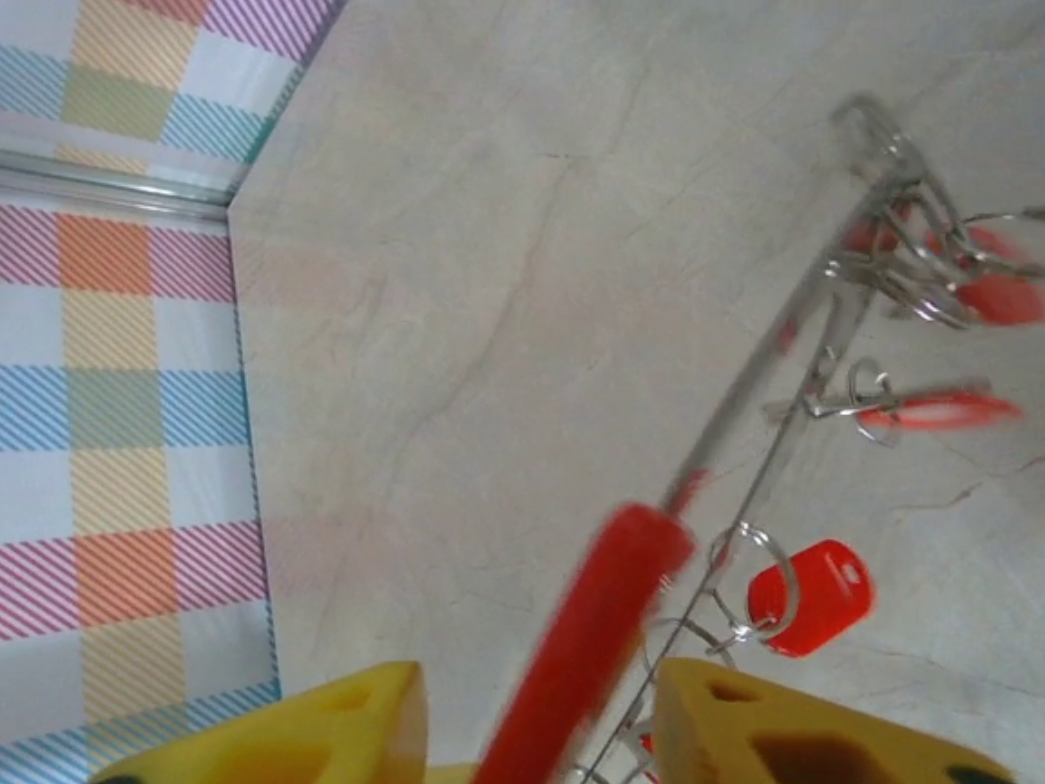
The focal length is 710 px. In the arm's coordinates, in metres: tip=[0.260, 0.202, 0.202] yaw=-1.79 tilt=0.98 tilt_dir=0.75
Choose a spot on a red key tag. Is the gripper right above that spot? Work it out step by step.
Red key tag: at (835, 583)
Where the gripper would land: (1028, 557)
Offset right in the picture: about -0.060 m
Offset up in the picture: about -0.015 m
Picture right, in the arm's axes = (cos(yaw), sin(yaw)) = (cos(-1.79), sin(-1.79)) = (-0.217, -0.976)
Picture up, in the arm's axes = (-sin(yaw), cos(yaw)) = (0.976, -0.217)
Move = offset right * picture right + offset up * picture up = -0.060 * (-0.217, -0.976) + (-0.015) * (0.976, -0.217) = (-0.002, 0.062) m
Target = tip + move = (0.260, 0.202) + (-0.002, 0.062) = (0.258, 0.264) m
Length of the move = sqrt((-0.002)^2 + 0.062^2) = 0.062 m
Lined up (within 0.02 m)? 0.062 >= 0.02, so no
